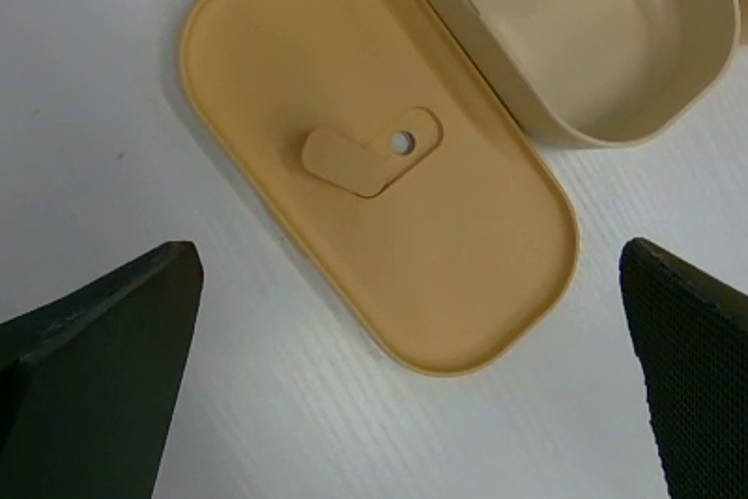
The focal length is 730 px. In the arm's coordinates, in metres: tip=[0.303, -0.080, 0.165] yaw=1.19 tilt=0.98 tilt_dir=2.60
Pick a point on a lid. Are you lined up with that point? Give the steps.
Lid: at (324, 71)
Spot straight below the gripper: (321, 245)
Gap right in the image ≈ 0.000 m
Gap up in the image ≈ 0.069 m
Image right, in the arm's axes = (cos(yaw), sin(yaw)) = (cos(1.19), sin(1.19)) = (0.372, 0.928)
Image up, in the arm's axes = (-sin(yaw), cos(yaw)) = (-0.928, 0.372)
Move = gap right · image right + gap up · image up = 0.000 · (0.372, 0.928) + 0.069 · (-0.928, 0.372) = (-0.064, 0.026) m
Target = tip + move = (0.303, -0.080) + (-0.064, 0.026) = (0.239, -0.054) m
Distance to move = √((-0.064)² + 0.026²) = 0.069 m
Lined up (within 0.02 m)? 0.069 ≥ 0.02, so no
